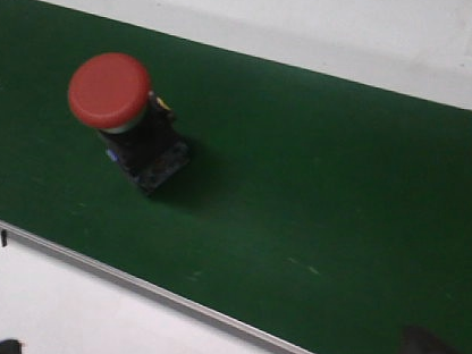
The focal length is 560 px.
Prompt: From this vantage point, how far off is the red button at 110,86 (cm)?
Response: The depth is 23.7 cm.

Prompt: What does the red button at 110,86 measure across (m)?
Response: The red button at 110,86: about 0.035 m.

